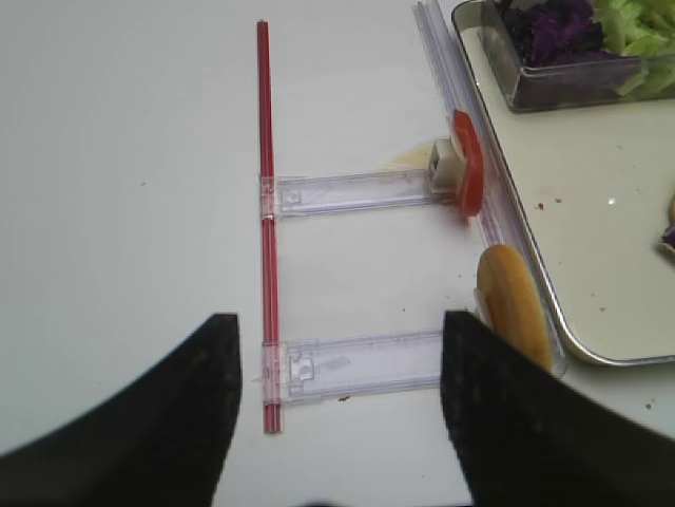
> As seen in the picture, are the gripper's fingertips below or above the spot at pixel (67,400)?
Above
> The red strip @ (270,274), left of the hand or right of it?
Left
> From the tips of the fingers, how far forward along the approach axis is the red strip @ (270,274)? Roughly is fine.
Approximately 23 centimeters
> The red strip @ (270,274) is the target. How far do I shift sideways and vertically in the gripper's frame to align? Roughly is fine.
5 centimeters left, 10 centimeters down
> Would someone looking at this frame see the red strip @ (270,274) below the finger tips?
No
